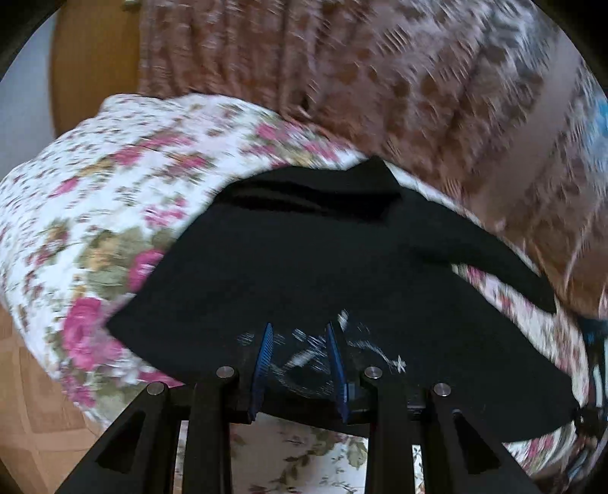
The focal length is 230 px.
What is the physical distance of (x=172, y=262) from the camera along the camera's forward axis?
186 mm

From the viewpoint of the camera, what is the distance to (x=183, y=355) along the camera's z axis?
5.49 inches

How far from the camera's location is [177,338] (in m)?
0.147

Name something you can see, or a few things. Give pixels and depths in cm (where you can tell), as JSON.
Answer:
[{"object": "white quilt", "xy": [99, 198]}, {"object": "pants", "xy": [323, 274], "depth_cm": 21.2}]

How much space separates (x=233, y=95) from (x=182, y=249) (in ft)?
1.535

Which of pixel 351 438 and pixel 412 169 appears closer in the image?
pixel 351 438

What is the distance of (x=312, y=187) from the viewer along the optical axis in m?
0.237

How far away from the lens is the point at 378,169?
0.870 feet

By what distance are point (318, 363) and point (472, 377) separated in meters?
0.178

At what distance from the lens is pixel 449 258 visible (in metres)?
0.276

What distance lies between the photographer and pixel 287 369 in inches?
5.95

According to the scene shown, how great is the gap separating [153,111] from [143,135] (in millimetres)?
158

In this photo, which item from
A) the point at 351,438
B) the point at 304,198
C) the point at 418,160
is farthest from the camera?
the point at 418,160

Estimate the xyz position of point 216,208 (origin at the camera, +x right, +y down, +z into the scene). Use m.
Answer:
(-0.090, -0.062, 0.240)

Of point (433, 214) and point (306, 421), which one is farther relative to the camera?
point (433, 214)

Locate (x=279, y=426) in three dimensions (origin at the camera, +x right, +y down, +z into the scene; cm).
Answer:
(-1.3, 10.8, 12.9)

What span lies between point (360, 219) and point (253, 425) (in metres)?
0.235

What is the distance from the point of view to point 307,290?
0.198 metres
